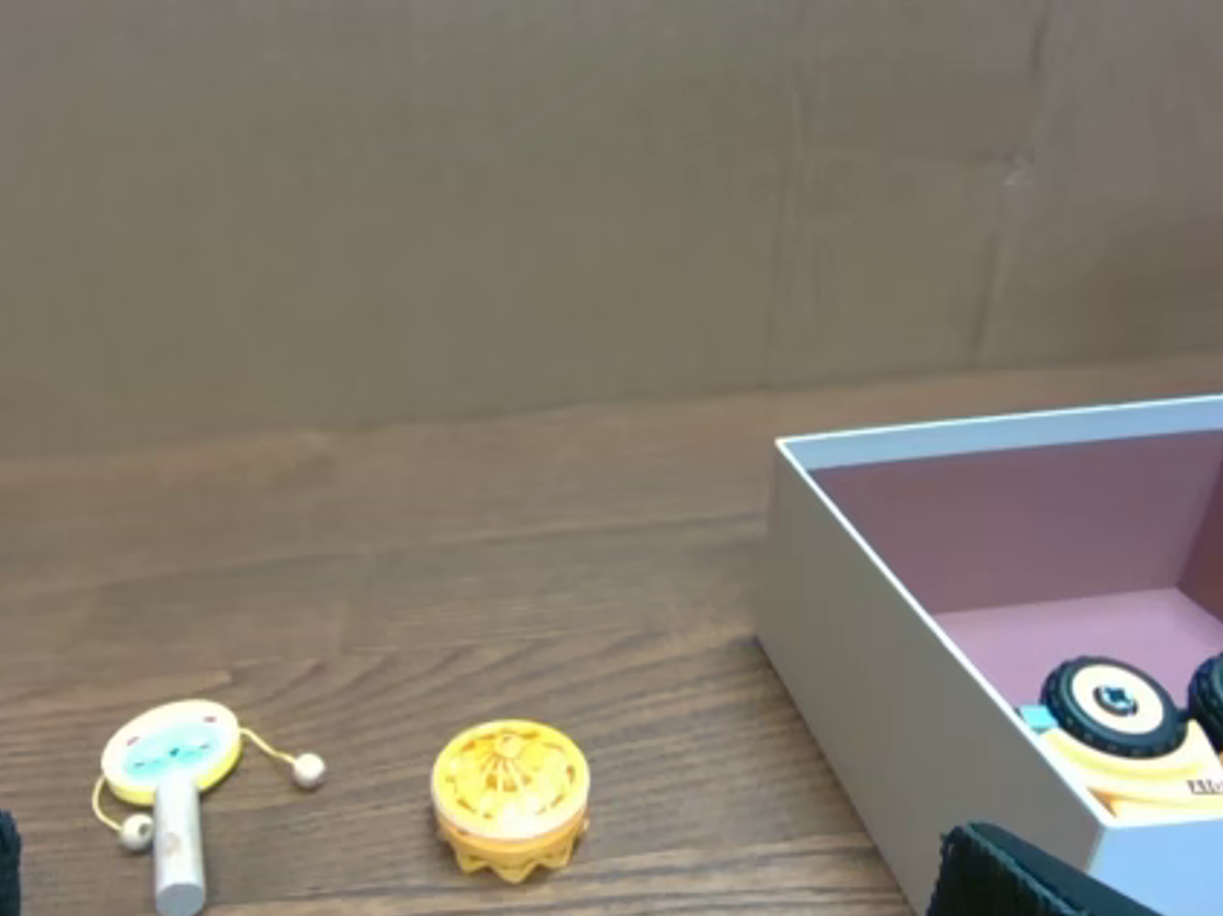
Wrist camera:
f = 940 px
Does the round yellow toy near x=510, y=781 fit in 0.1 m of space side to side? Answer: yep
